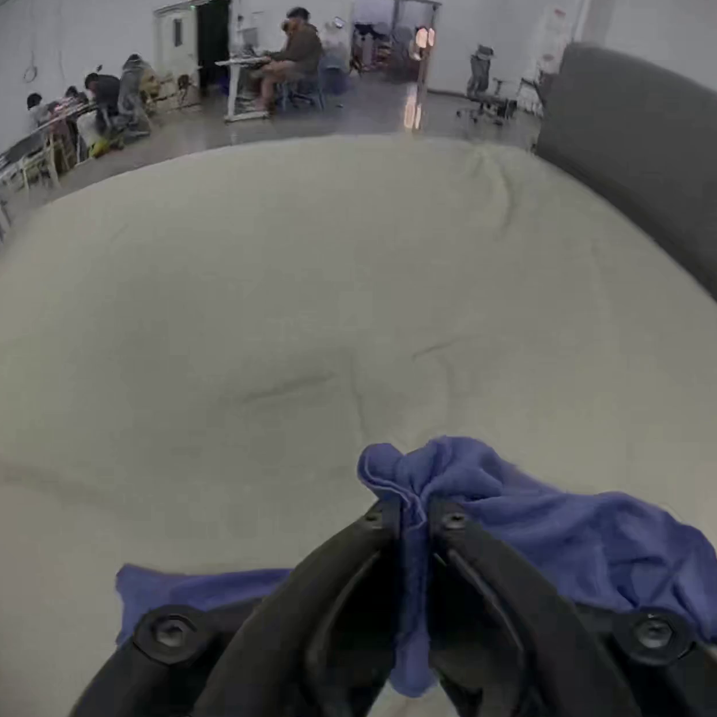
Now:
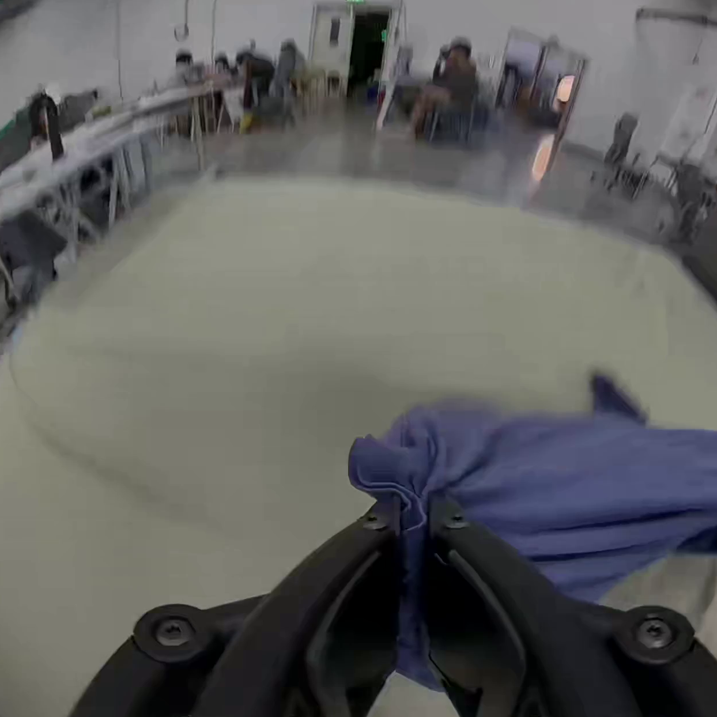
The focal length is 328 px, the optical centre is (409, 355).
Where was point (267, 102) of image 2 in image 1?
[119, 121]
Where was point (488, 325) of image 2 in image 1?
[277, 226]
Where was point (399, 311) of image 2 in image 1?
[188, 241]
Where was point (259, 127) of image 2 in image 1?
[116, 149]
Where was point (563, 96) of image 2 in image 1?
[422, 44]
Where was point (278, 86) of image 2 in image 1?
[126, 100]
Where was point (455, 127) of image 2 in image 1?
[309, 95]
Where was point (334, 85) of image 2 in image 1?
[185, 86]
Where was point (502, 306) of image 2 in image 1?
[297, 208]
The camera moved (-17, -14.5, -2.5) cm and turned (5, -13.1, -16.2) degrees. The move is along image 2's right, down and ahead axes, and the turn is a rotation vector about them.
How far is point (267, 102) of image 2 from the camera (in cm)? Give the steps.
Match in image 1: (119, 121)
Lens distortion: too large to triangulate
Depth ~ 295.3 cm
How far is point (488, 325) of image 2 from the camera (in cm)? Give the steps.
Match in image 1: (277, 226)
Lens distortion: too large to triangulate
Depth ~ 53.9 cm
